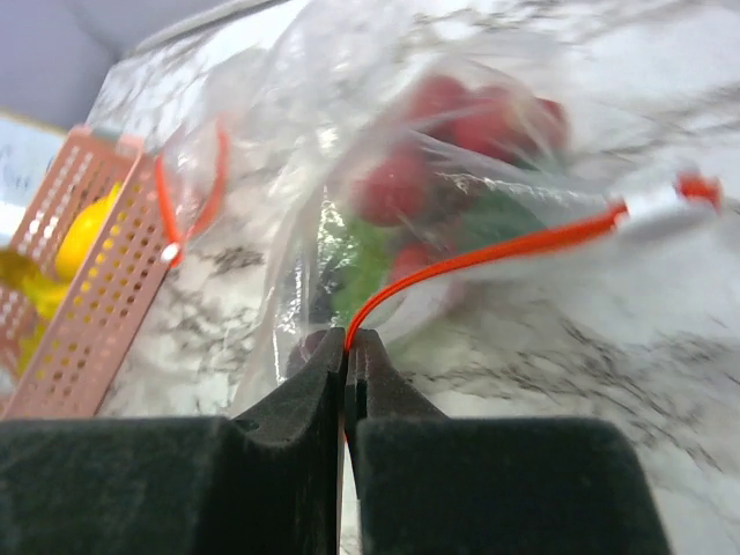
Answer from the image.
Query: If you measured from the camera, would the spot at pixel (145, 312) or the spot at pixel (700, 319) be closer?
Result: the spot at pixel (700, 319)
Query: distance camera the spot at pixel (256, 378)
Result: 14.4 in
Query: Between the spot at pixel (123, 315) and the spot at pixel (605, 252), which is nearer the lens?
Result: the spot at pixel (605, 252)
